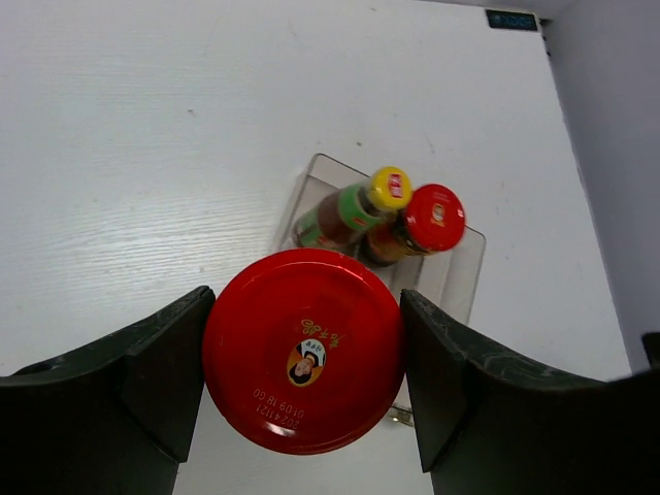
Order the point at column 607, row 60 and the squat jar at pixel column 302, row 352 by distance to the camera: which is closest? Going with the squat jar at pixel column 302, row 352.
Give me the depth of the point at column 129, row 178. Approximately 0.419 metres.
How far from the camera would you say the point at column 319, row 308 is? 0.124 metres, roughly.
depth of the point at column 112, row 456 0.078 metres from the camera.
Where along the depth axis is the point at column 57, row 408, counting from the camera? About 0.062 metres.
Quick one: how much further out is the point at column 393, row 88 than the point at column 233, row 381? The gap is 0.429 metres.
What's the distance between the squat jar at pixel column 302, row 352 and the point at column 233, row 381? About 0.023 metres, straight-line.
